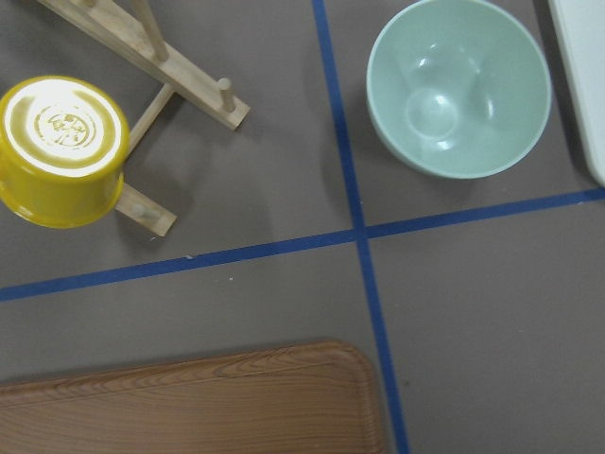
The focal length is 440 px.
Relative to the camera, the surface at (139, 314) sits at a depth of 334mm.
The depth of the surface at (374, 139) is 355mm.
Going straight from the surface at (27, 32) to the surface at (574, 186) covers 456mm.
The surface at (499, 351) has a depth from the camera of 352mm.
The depth of the surface at (574, 186) is 364mm.
